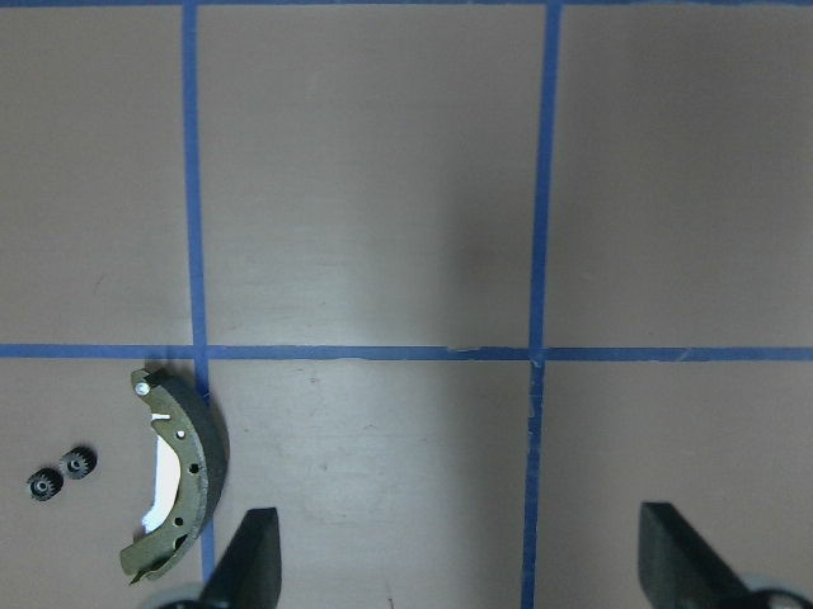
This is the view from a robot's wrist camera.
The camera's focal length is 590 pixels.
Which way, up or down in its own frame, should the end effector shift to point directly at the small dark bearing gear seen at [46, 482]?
down

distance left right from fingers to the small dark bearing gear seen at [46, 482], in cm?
left 28

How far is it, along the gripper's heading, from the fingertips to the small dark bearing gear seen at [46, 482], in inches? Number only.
10

